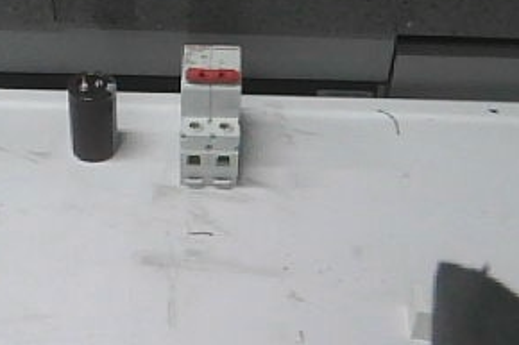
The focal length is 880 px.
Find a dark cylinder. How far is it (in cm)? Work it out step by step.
Pixel: (92, 90)
Endpoints: (70, 117), (115, 117)
Span in the image = 115 - 70 = 45 px
True span ≈ 2.7 cm
Distance = focal length * true span / span in the image = 880 * 2.7 / 45 = 52.8 cm
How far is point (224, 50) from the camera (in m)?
0.535
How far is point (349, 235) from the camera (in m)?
0.509
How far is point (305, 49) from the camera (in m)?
0.601
